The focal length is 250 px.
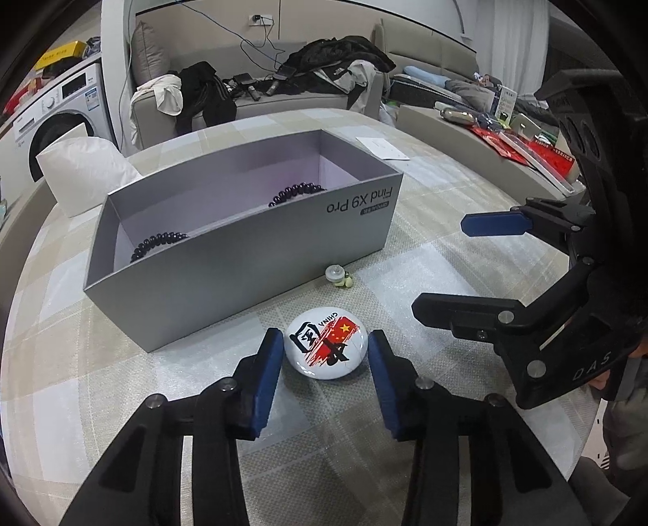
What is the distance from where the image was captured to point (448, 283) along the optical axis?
166 mm

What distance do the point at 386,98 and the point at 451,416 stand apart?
2.266 meters

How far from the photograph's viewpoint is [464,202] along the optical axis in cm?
25.0

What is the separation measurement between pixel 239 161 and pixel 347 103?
1332 mm

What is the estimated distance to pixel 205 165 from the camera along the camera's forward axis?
6.32 inches

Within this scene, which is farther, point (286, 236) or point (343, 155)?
point (343, 155)

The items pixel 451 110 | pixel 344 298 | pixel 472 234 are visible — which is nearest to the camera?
pixel 344 298

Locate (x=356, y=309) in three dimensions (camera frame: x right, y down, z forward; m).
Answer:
(0.020, 0.028, 0.149)

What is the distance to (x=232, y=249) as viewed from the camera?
4.34 inches

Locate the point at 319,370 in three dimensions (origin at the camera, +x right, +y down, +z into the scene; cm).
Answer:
(-0.2, 5.0, 11.0)

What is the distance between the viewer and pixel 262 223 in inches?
4.35

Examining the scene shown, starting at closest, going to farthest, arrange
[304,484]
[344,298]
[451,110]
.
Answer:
[304,484], [344,298], [451,110]

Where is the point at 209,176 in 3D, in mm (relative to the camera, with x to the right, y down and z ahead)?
(-86, -67, 168)

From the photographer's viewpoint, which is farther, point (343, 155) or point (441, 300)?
point (343, 155)

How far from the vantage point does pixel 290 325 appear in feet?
0.416

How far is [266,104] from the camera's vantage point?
983 mm

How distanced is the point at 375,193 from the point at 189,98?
3.991ft

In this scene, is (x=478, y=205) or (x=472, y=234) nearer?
(x=472, y=234)

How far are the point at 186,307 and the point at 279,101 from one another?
3.945ft

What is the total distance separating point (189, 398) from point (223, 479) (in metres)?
0.039

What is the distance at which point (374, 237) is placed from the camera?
0.167 meters

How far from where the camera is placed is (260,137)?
34.7cm

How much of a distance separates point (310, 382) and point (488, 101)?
179.2cm
